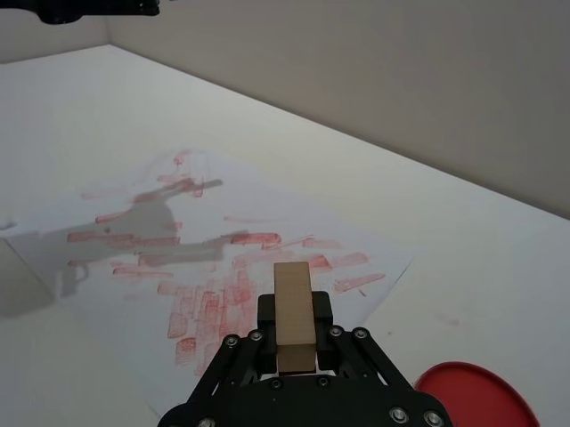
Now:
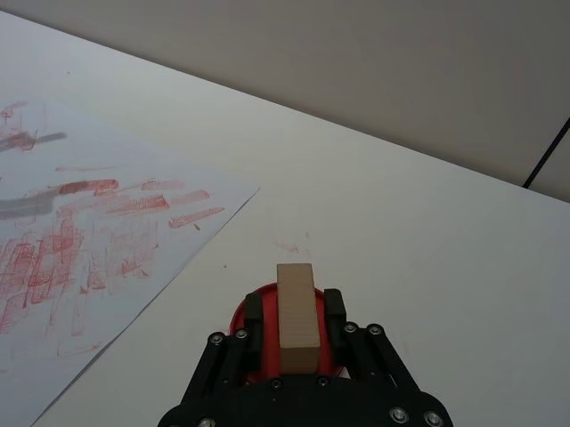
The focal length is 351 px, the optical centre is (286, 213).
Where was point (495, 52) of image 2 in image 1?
out of view
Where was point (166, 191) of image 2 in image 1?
[326, 251]
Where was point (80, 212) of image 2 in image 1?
[252, 264]
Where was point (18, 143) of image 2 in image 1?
[187, 189]
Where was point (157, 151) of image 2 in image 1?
[310, 207]
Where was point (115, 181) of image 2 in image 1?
[277, 236]
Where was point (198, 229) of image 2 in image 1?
[363, 295]
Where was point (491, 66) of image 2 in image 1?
out of view
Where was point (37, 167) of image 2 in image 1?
[209, 215]
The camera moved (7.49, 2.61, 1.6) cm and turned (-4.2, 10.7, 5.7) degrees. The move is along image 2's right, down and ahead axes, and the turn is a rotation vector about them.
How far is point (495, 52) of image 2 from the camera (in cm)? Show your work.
In image 1: out of view, so can't triangulate
Depth by eye ~ 29.1 cm
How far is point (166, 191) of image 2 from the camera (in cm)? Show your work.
In image 1: (326, 251)
Lens distortion: small
Without the rotation = (326, 251) rotated by (4.2, -10.7, -5.7) degrees = (263, 224)
Shift in x = 263 - 166 = 97 px
Pixels from centre = 263 - 286 = -23 px
Depth = (focal length * move right - pixels from centre * move ahead) / shift = (351 * 7.49 - (-23) * 1.6) / 97 = (2628.99 - (-36.8)) / 97 = 2665.79 / 97 = 27.5 cm
